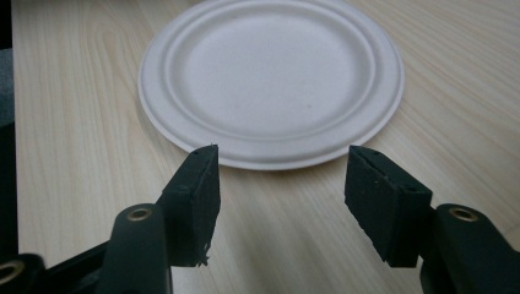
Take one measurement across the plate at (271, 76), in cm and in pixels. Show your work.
Actual span ≈ 17.3 cm
Edges: (139, 85), (402, 85)
Span in the image = 402 - 139 = 263 px
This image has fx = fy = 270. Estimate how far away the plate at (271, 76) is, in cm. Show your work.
Depth = focal length × actual span / span in the image = 270 × 17.3 / 263 = 17.8 cm
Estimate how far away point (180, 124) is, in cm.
15.8
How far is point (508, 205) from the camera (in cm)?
13.4
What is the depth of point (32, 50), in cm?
21.7
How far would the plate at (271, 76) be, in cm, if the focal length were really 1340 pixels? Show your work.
Depth = focal length × actual span / span in the image = 1340 × 17.3 / 263 = 88.1 cm
